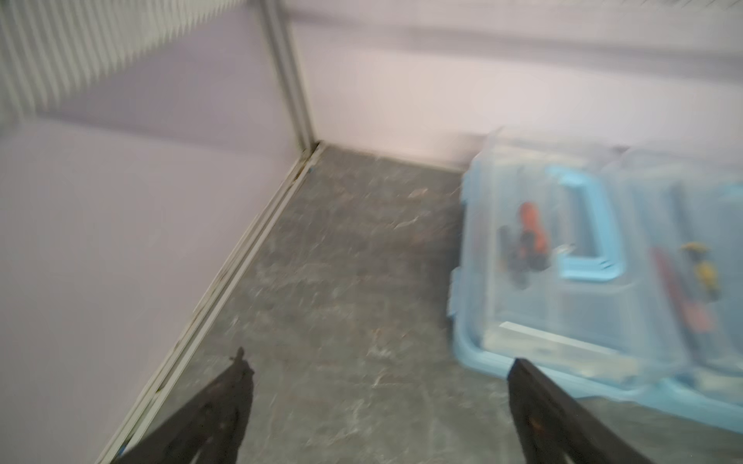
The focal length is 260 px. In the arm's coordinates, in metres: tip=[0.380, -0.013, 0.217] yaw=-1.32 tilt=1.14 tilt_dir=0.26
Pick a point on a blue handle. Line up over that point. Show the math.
Blue handle: at (600, 268)
Where the gripper would land: (380, 421)
Offset right in the picture ~ 0.236 m
Offset up in the picture ~ 0.119 m
Picture right, in the arm's axes = (cos(yaw), sin(yaw)) = (cos(-1.32), sin(-1.32)) = (0.248, -0.969)
Picture up, in the arm's axes = (-sin(yaw), cos(yaw)) = (0.969, 0.248)
Move = offset right * picture right + offset up * picture up = 0.236 * (0.248, -0.969) + 0.119 * (0.969, 0.248) = (0.174, -0.199) m
Target = tip + move = (0.380, -0.013) + (0.174, -0.199) = (0.554, -0.212) m
Length of the move = sqrt(0.174**2 + (-0.199)**2) = 0.264 m
Lined up before the move (within 0.02 m)? 0.264 >= 0.02, so no
